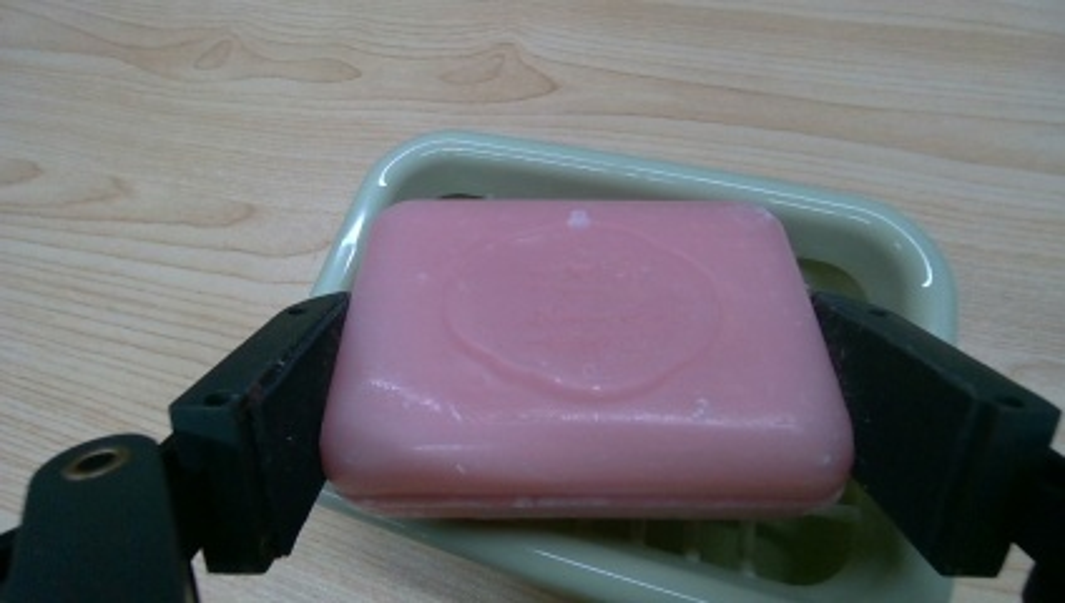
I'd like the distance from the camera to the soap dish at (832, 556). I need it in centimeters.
10.2 cm.
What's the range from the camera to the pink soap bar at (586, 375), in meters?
0.073 m.
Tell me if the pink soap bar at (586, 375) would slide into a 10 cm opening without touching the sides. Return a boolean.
True
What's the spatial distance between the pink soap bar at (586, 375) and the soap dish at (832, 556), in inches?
2.7 in.
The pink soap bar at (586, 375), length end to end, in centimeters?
6.9 cm.
